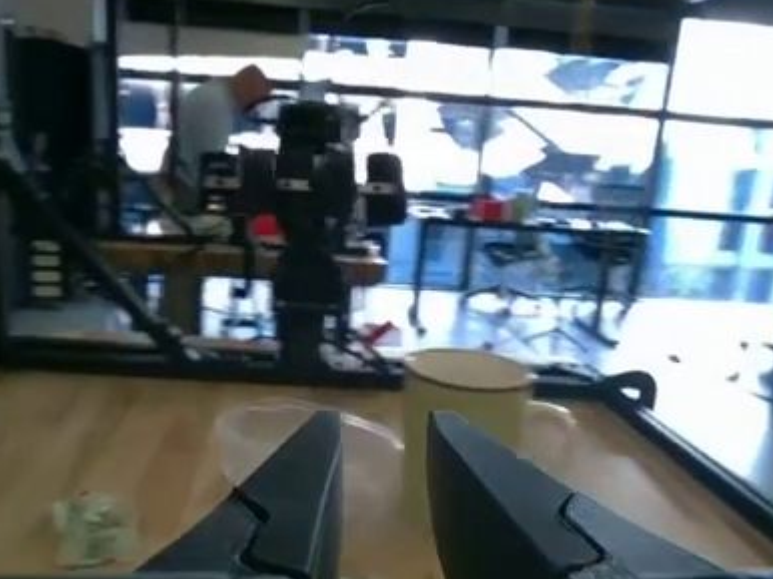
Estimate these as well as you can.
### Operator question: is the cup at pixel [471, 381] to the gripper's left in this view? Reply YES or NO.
NO

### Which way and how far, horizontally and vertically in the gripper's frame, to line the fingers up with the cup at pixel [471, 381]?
Move the gripper 3.2 inches right and 5.3 inches down.

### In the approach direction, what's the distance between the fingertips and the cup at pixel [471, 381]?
12.4 inches or so.

